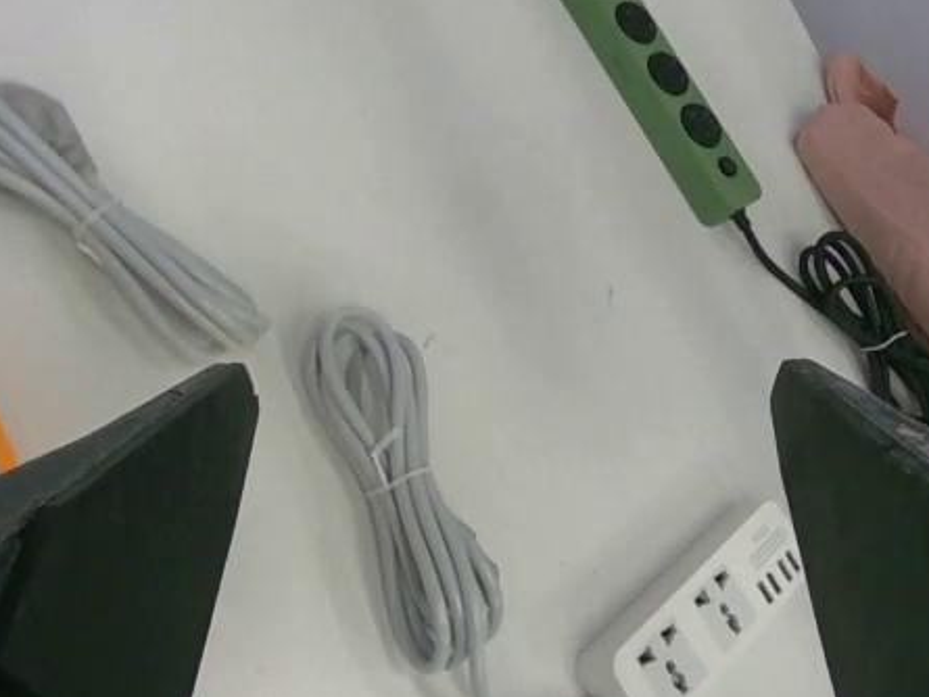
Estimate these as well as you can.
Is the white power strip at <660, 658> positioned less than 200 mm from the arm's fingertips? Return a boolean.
false

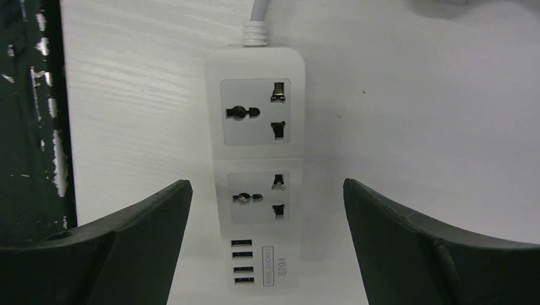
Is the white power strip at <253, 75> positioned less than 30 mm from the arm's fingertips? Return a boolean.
false

